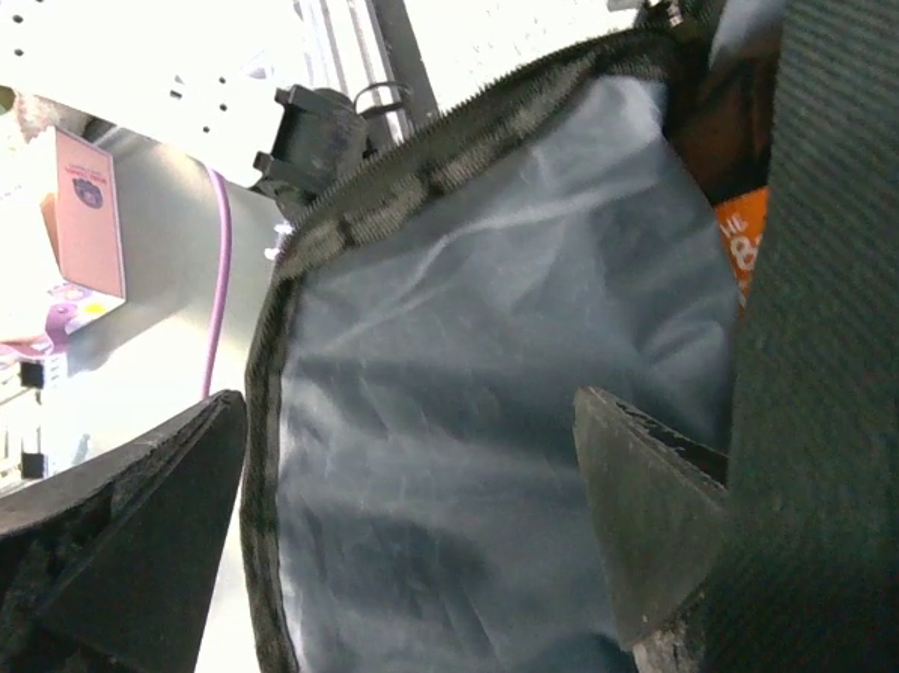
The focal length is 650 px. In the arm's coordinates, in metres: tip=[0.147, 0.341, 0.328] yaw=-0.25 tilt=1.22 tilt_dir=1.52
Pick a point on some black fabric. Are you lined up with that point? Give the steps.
Black fabric: at (878, 575)
Spot straight below the gripper: (513, 431)
Error right in the image ~ 0.078 m
Error up in the image ~ -0.031 m
Image right, in the arm's axes = (cos(yaw), sin(yaw)) = (cos(-0.25), sin(-0.25)) = (0.969, -0.247)
Image up, in the arm's axes = (-sin(yaw), cos(yaw)) = (0.247, 0.969)
Move = error right * image right + error up * image up = 0.078 * (0.969, -0.247) + (-0.031) * (0.247, 0.969) = (0.068, -0.049) m
New position = tip + move = (0.147, 0.341) + (0.068, -0.049) = (0.215, 0.292) m
Distance to move = sqrt(0.068**2 + (-0.049)**2) = 0.084 m
Lined up (within 0.02 m)? 0.084 >= 0.02, so no
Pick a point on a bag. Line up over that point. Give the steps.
Bag: at (413, 304)
Spot straight below the gripper: (513, 431)
Error right in the image ~ -0.027 m
Error up in the image ~ 0.043 m
Image right, in the arm's axes = (cos(yaw), sin(yaw)) = (cos(-0.25), sin(-0.25)) = (0.969, -0.247)
Image up, in the arm's axes = (-sin(yaw), cos(yaw)) = (0.247, 0.969)
Move = error right * image right + error up * image up = -0.027 * (0.969, -0.247) + 0.043 * (0.247, 0.969) = (-0.016, 0.048) m
New position = tip + move = (0.147, 0.341) + (-0.016, 0.048) = (0.131, 0.389) m
Distance to move = sqrt((-0.016)**2 + 0.048**2) = 0.051 m
Lined up before the move (within 0.02 m)? 0.051 >= 0.02, so no
